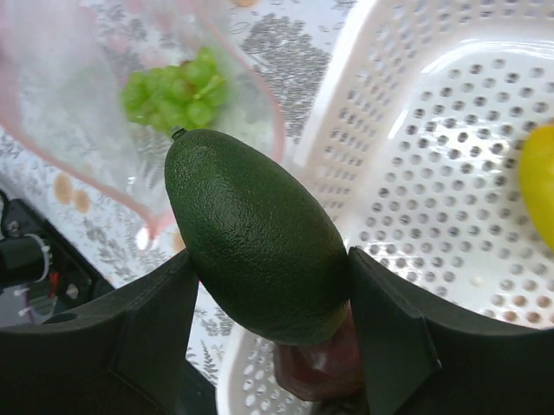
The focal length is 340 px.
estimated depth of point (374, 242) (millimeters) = 254
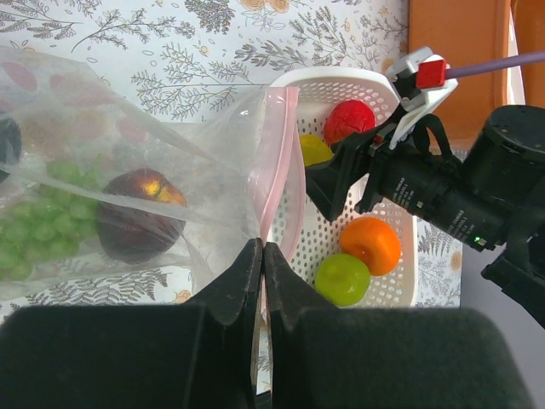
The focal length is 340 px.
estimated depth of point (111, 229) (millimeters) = 320
